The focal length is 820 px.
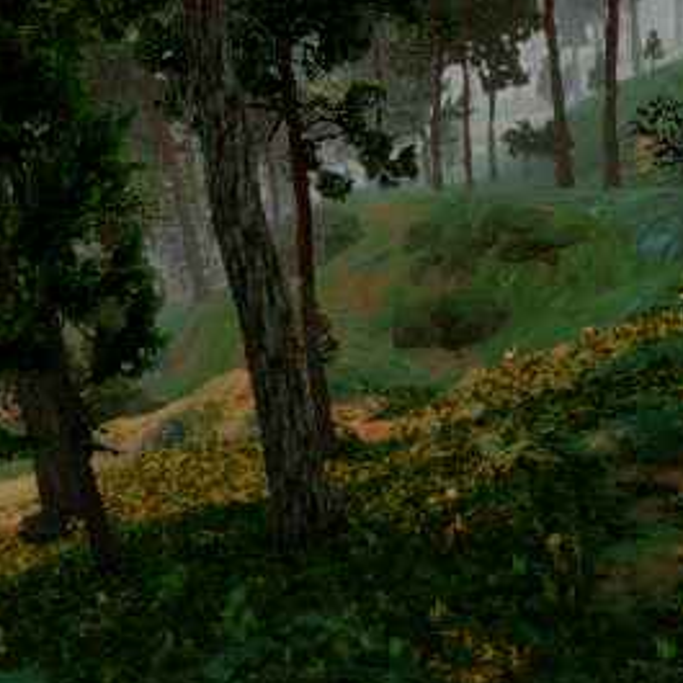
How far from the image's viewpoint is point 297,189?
25.4 meters

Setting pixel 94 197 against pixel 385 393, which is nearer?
pixel 94 197

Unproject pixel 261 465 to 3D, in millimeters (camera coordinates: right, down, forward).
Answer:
(-2864, 4245, 28358)

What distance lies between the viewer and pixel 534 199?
182 ft

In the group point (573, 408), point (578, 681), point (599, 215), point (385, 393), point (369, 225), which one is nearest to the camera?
point (578, 681)

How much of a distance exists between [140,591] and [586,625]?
809cm

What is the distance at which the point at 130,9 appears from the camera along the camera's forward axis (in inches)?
990

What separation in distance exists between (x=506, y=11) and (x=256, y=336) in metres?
62.9

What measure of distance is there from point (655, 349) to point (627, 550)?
8.66 metres

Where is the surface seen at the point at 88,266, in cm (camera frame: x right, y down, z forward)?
(-435, -128, 1370)

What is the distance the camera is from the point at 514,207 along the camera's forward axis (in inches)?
2183

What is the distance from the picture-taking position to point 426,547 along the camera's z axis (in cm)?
1277

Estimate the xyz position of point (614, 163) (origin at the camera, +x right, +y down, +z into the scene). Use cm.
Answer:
(1852, -1232, 5871)

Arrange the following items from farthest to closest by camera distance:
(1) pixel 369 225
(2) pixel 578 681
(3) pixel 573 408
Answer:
(1) pixel 369 225, (3) pixel 573 408, (2) pixel 578 681

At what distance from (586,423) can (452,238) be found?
45079mm

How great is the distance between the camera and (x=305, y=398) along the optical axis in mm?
14098

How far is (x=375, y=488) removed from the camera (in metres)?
17.1

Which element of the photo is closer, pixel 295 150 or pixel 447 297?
pixel 295 150

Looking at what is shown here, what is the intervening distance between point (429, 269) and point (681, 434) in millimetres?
46261

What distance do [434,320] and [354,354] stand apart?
10.3 metres

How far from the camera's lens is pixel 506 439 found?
1726cm

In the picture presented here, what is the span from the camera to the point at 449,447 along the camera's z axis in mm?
19907

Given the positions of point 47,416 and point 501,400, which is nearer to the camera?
point 501,400
